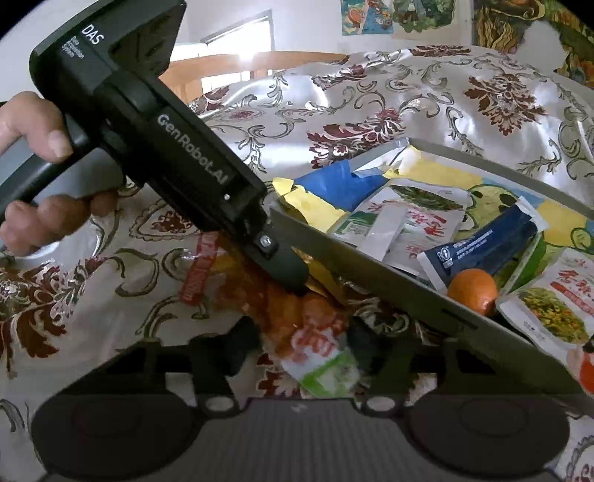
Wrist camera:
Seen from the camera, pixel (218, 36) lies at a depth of 1.444 m.
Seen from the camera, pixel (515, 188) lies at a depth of 0.259 m.
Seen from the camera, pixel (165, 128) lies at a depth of 0.079 m.
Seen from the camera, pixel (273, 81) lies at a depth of 0.455 m.
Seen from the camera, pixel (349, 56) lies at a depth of 0.617 m.
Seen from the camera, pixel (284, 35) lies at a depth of 1.100 m.
